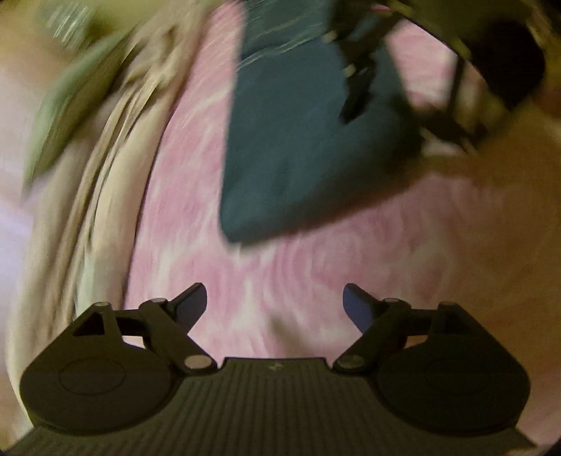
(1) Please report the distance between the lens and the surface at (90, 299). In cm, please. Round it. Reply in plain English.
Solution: The surface at (90, 299) is at a depth of 31 centimetres.
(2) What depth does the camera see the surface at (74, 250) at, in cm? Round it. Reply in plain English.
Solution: The surface at (74, 250) is at a depth of 33 centimetres.
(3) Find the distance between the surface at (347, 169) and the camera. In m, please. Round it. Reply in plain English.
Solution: Looking through the camera, the surface at (347, 169) is about 0.19 metres away.
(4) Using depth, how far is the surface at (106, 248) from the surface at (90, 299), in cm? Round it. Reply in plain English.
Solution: Measured point to point, the surface at (106, 248) and the surface at (90, 299) are 9 centimetres apart.
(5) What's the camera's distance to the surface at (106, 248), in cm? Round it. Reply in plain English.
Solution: The surface at (106, 248) has a depth from the camera of 35 centimetres.
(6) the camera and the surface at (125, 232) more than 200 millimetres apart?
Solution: yes
